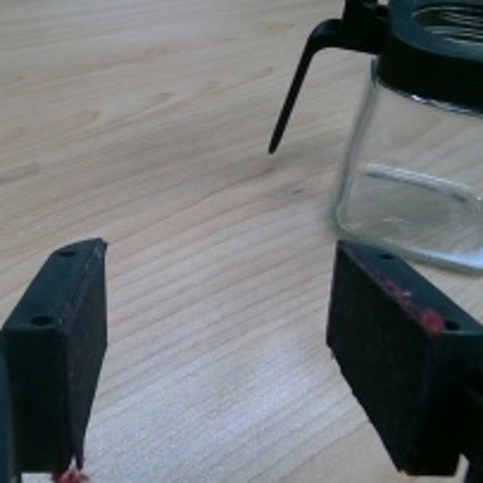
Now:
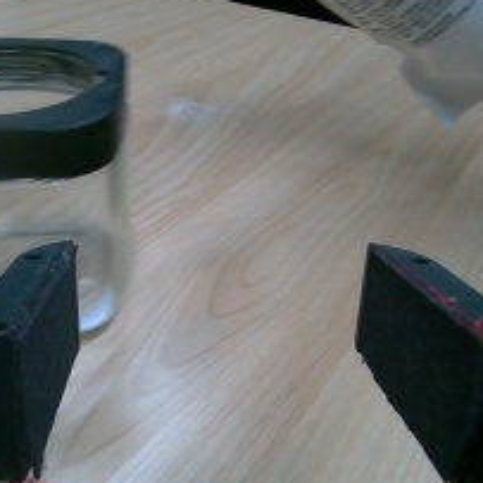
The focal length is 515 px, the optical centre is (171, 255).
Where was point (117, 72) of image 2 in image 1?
out of view
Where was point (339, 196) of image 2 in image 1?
out of view
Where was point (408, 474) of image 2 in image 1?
out of view
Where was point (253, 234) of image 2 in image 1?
out of view
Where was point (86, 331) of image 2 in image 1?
[474, 270]
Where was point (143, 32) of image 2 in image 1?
hidden
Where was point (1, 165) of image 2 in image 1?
out of view
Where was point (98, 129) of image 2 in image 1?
out of view
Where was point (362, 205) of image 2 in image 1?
out of view
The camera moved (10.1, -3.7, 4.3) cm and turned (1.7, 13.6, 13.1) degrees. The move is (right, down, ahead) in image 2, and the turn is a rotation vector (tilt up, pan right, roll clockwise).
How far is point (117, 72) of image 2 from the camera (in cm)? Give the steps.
Match in image 1: out of view, so can't triangulate
Depth by eye ≈ 16.1 cm
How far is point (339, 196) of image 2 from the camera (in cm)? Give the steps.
Match in image 1: out of view, so can't triangulate
Depth by eye ≈ 26.3 cm
